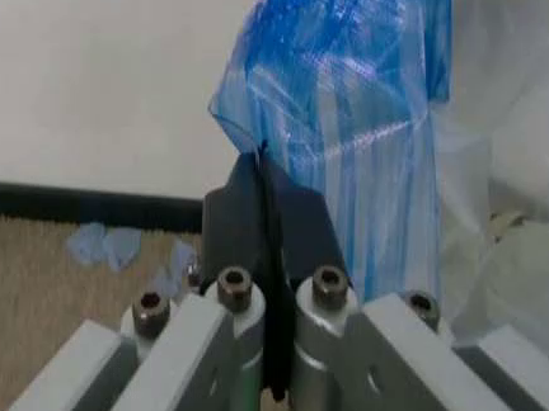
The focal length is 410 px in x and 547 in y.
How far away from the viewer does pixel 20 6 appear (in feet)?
1.378

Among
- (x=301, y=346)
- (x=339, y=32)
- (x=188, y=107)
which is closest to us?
(x=301, y=346)

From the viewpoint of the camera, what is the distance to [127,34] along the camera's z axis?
45.4cm

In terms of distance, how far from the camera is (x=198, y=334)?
0.073 m

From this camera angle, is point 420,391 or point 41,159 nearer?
point 420,391

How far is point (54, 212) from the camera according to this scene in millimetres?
574

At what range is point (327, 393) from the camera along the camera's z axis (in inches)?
3.56

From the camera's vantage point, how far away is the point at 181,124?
1.733 ft

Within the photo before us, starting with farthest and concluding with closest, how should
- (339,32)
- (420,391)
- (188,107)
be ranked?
(188,107)
(339,32)
(420,391)

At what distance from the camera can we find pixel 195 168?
22.40 inches

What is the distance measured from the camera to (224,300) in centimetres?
8.7

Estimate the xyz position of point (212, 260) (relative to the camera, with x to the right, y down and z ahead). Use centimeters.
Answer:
(-1.5, 1.0, 9.6)

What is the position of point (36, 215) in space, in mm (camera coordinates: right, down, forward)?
(-352, 12, 572)

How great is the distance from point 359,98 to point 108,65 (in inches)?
16.39

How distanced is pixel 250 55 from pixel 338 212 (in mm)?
51

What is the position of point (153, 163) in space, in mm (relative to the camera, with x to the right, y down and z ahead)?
(-168, -44, 556)

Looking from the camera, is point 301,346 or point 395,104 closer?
point 301,346

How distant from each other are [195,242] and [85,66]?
247mm

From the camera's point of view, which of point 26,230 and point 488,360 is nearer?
point 488,360

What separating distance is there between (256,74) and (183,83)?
37.8 centimetres

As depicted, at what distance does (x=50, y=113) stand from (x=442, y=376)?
0.542m

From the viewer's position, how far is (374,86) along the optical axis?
134 mm

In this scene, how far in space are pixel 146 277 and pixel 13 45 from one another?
27.9 centimetres
